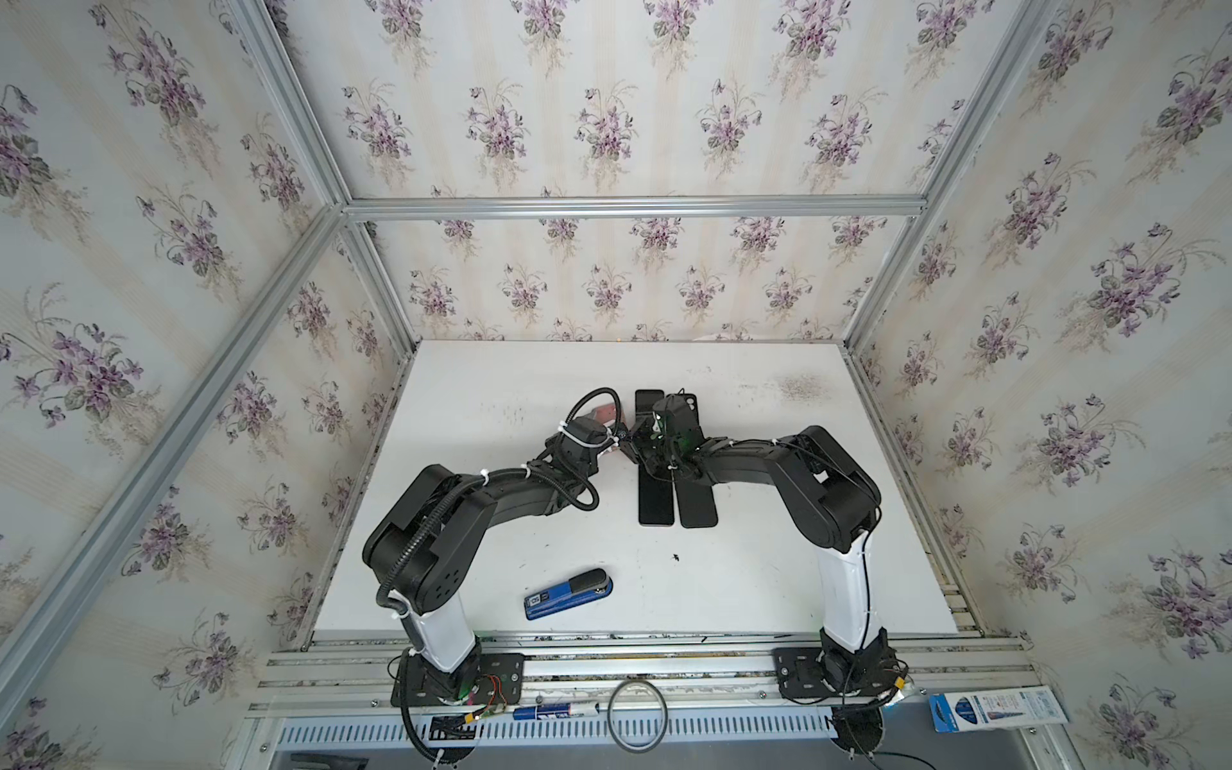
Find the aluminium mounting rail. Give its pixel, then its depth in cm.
(692, 670), 75.8 cm
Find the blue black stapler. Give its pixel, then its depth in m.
(595, 582), 0.791 m
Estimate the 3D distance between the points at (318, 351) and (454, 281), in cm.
35.7
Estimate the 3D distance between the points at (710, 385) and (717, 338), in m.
0.183
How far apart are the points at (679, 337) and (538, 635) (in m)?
0.793
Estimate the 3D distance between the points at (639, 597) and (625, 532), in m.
0.123
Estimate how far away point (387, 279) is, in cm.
110.9
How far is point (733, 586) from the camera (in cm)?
84.5
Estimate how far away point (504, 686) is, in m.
0.729
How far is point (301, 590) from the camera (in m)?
0.840
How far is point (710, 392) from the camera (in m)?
1.141
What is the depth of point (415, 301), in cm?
119.5
